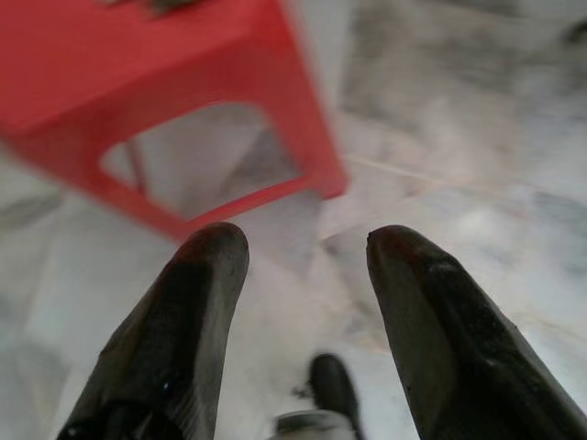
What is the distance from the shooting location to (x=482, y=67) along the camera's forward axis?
0.788 m

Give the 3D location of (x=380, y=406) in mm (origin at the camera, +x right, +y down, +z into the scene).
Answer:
(147, 324, 617)

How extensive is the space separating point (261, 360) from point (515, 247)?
47.8cm

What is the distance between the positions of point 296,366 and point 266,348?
0.061m

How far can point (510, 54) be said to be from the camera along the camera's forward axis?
0.794m

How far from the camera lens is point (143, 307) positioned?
0.066 metres

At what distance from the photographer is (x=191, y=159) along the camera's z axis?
2.593 feet

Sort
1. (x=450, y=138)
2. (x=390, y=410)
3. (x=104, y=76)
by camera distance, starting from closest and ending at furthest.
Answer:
1. (x=104, y=76)
2. (x=390, y=410)
3. (x=450, y=138)

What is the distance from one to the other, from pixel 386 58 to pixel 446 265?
80.9 cm

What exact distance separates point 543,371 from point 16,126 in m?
0.325

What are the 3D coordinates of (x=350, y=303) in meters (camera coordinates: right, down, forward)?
(0.102, 0.158, 0.647)

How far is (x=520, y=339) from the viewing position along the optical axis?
65 millimetres

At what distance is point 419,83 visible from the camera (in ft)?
2.544

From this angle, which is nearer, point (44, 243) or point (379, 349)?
point (379, 349)

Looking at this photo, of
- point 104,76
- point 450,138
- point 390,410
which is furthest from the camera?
point 450,138

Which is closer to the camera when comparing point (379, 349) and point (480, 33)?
point (379, 349)

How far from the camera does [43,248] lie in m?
0.804

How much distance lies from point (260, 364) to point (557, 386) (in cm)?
65.5

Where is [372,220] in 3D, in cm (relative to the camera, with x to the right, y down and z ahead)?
(14.3, 1.2, 66.0)

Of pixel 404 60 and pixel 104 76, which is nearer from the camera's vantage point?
pixel 104 76

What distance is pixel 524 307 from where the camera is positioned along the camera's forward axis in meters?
0.605

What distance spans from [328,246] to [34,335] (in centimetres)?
65.1

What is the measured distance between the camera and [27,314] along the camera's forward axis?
789mm
